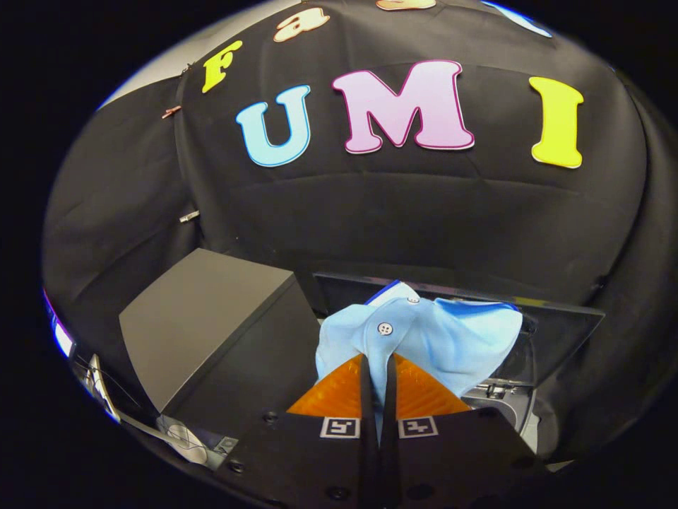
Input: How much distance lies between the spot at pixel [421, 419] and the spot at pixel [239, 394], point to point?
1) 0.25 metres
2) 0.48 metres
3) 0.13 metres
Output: 1
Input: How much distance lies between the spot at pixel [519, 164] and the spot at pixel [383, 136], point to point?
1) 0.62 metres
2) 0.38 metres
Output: 2
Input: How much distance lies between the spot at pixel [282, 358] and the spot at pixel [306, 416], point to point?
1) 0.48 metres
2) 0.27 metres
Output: 2
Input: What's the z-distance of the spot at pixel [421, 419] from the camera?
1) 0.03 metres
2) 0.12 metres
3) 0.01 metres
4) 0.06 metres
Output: 4
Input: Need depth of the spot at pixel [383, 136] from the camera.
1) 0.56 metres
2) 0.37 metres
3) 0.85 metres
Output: 1
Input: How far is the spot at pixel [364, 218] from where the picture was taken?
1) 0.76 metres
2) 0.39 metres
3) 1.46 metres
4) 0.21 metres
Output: 1
